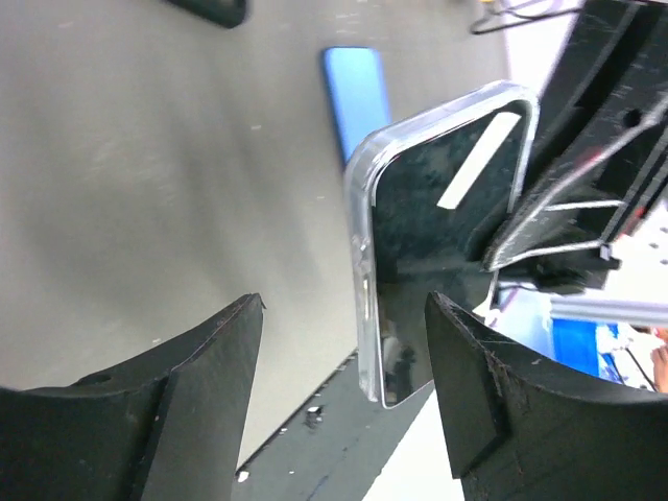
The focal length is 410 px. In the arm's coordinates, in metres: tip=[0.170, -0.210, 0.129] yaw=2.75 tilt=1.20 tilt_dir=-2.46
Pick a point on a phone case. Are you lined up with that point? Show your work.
Phone case: pixel (361, 273)
Going straight down, the gripper lands at: (341, 303)
Offset right in the image ≈ -0.009 m (measured parallel to the ground, though from here the point appears right of the landing spot)
Offset up in the image ≈ 0.010 m
Image right, in the arm's axes = (cos(yaw), sin(yaw)) = (cos(2.75), sin(2.75)) = (-0.924, 0.382)
Image up, in the arm's axes = (-sin(yaw), cos(yaw)) = (-0.382, -0.924)
Move = offset right * image right + offset up * image up = -0.009 * (-0.924, 0.382) + 0.010 * (-0.382, -0.924) = (0.004, -0.013) m
Target = tip + move = (0.170, -0.210) + (0.004, -0.013) = (0.174, -0.223) m
Distance to move = sqrt(0.004^2 + (-0.013)^2) = 0.014 m
Lined up (within 0.02 m)? 0.014 < 0.02, so yes
